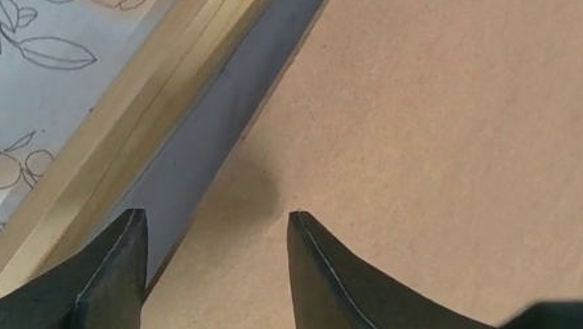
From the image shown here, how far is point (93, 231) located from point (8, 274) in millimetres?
25

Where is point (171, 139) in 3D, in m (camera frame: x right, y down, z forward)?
(-0.036, -0.007, 0.164)

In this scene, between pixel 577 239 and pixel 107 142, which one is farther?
pixel 577 239

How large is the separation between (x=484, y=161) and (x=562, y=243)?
0.321 feet

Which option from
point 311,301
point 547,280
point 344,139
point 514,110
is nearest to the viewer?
point 311,301

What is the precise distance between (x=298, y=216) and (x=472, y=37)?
0.111 m

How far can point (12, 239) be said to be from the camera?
6.02 inches

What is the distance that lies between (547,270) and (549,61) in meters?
0.110

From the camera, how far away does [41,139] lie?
152 mm

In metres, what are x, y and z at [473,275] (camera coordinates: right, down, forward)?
(0.077, 0.047, 0.254)

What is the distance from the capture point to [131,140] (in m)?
0.157

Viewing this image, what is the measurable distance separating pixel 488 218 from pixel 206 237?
13.6 centimetres

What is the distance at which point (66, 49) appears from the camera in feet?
0.479

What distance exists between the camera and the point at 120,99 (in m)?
0.156

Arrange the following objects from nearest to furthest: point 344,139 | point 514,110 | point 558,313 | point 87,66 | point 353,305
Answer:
1. point 558,313
2. point 353,305
3. point 87,66
4. point 344,139
5. point 514,110

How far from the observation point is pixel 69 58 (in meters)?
0.148

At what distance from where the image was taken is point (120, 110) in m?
0.154

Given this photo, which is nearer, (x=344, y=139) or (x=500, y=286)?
(x=344, y=139)

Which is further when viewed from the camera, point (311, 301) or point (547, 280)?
point (547, 280)

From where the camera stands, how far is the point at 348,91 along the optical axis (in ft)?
0.590

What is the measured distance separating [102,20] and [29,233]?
62 millimetres

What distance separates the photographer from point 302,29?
171 millimetres

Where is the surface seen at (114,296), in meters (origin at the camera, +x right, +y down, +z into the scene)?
(-0.030, 0.022, 0.093)
